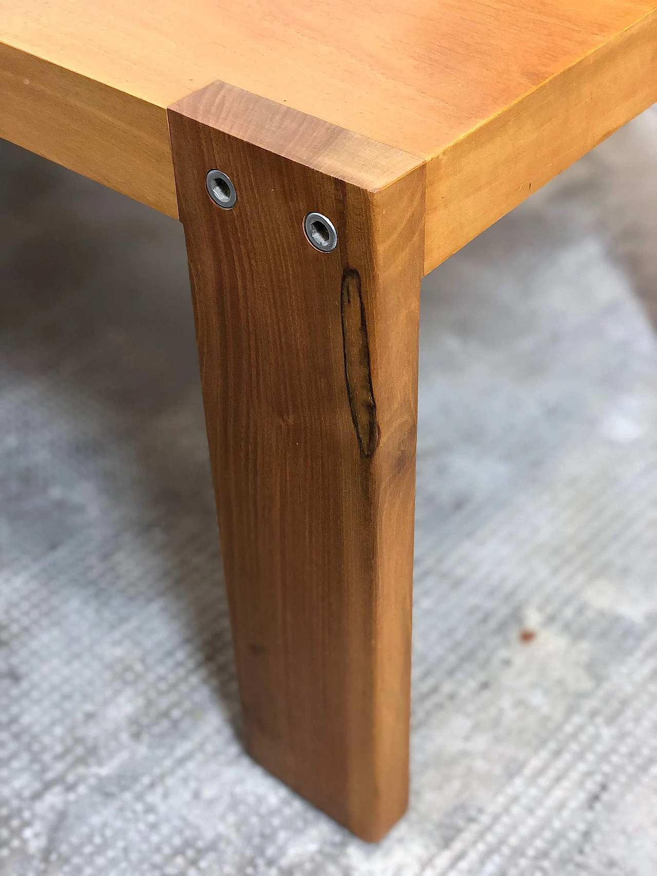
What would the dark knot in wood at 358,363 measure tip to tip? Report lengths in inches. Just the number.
3.3
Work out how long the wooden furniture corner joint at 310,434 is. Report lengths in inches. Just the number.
13.4
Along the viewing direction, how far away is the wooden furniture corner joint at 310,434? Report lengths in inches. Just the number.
26.2
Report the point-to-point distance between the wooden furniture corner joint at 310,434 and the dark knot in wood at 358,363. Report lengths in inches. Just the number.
2.6
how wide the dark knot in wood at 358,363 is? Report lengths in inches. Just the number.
0.4
